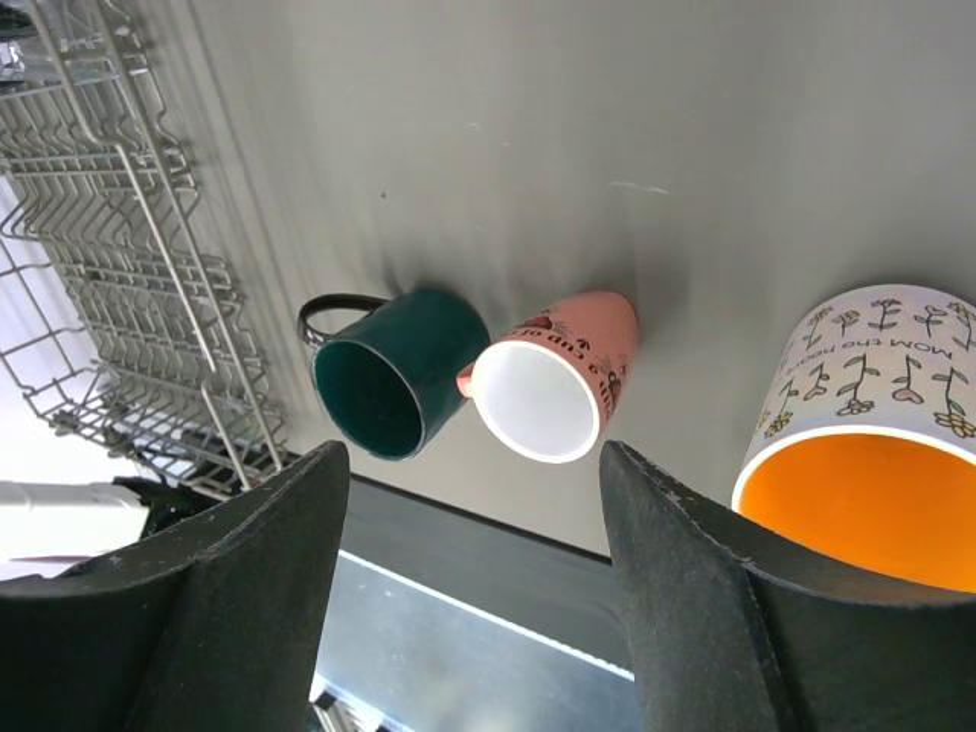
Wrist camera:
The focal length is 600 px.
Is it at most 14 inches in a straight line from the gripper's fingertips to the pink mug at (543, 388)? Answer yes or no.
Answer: Yes
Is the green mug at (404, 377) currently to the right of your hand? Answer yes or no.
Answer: No
